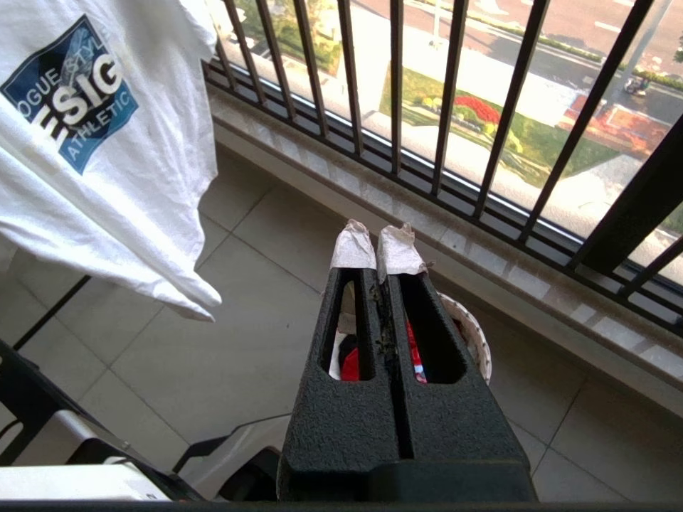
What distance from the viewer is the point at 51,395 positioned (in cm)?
50.9

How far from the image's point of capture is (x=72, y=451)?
47.6 cm

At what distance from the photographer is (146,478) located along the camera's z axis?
1.546 ft

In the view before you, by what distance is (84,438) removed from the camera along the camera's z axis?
1.569ft

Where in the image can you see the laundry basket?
[472, 335]

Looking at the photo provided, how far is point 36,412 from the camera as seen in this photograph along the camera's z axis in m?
0.503

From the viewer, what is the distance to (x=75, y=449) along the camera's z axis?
0.476 meters
